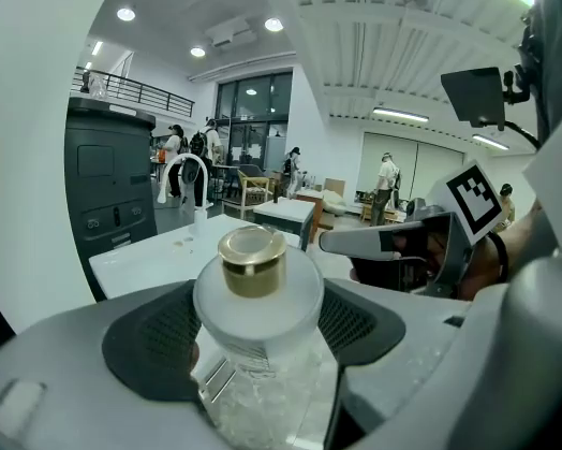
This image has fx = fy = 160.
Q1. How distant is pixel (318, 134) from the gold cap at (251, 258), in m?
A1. 5.12 m

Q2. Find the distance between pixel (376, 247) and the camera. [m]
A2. 0.14 m

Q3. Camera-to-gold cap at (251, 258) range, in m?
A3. 0.06 m

